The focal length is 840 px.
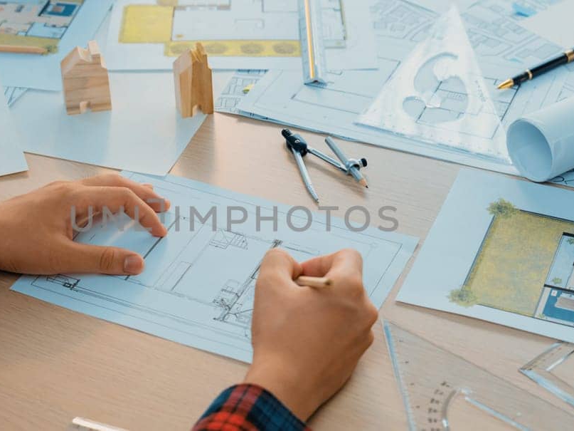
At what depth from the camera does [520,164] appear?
3.33ft

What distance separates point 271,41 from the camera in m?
1.25

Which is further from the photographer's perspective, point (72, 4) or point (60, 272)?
point (72, 4)

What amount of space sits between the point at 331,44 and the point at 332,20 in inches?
2.8

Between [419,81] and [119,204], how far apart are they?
0.47 meters

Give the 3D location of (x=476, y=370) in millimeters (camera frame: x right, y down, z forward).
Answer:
(169, 138, 767)

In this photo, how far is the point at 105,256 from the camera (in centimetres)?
85

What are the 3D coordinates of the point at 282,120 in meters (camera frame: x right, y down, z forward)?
(-0.01, -0.12, 1.09)

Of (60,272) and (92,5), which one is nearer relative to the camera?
(60,272)

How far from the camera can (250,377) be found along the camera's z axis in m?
0.72

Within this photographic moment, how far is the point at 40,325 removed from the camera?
805 mm

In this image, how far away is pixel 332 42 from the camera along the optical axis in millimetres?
1239

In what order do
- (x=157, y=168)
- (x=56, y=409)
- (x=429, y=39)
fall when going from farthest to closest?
(x=429, y=39)
(x=157, y=168)
(x=56, y=409)

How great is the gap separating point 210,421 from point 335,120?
0.53 metres

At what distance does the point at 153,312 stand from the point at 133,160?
0.88 feet

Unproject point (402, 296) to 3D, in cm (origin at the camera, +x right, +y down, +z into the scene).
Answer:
(11, 8, 84)

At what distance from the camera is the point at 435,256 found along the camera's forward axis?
0.89 meters

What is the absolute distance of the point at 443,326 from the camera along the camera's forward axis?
2.67 feet

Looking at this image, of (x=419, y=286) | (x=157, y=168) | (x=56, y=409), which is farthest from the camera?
(x=157, y=168)

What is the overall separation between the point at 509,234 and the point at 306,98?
1.13 ft

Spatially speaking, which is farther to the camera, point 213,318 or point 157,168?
point 157,168

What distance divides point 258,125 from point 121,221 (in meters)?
0.25

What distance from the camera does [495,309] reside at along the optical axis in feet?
2.73
